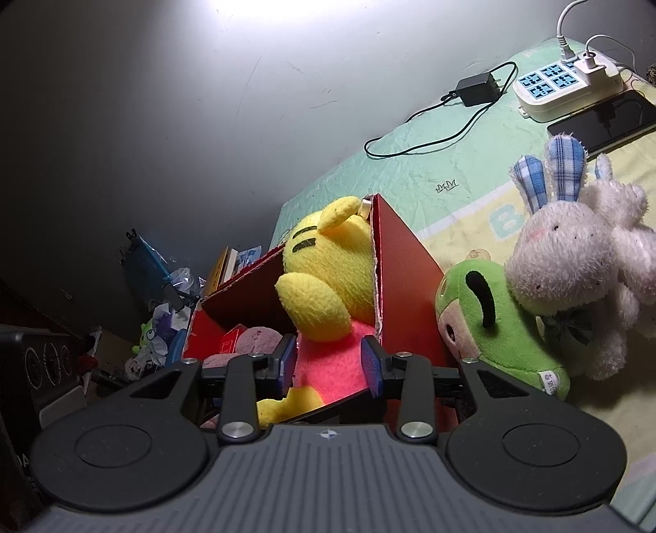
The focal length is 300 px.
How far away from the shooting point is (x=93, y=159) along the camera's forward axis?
2.057ft

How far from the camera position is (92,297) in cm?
122.7

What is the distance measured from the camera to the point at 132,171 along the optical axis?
66.6 centimetres

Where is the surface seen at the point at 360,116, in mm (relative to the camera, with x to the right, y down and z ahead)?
(60, -294, 550)

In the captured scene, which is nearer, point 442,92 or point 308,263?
point 308,263

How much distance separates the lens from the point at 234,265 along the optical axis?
708 millimetres

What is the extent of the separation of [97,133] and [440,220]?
820 millimetres

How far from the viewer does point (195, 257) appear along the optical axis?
2.992 ft

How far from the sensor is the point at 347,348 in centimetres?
16.7

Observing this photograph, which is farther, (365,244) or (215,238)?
(215,238)

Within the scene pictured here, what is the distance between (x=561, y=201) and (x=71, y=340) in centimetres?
284.4

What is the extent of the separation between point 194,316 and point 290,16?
1.694ft

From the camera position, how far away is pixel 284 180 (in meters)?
0.682

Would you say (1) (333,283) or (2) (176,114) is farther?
(2) (176,114)

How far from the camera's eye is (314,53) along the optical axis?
1.495 ft

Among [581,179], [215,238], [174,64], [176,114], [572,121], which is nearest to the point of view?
[581,179]

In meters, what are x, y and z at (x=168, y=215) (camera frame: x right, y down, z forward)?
(-0.461, -0.145, 0.780)

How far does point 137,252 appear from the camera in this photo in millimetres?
845

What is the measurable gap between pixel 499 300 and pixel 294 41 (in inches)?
20.80

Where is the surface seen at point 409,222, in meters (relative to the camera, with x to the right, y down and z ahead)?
(0.104, -0.057, 0.390)

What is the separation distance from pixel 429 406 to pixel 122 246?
1123 mm

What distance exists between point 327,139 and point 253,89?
0.610 ft

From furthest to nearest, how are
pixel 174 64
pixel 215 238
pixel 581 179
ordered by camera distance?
1. pixel 215 238
2. pixel 174 64
3. pixel 581 179
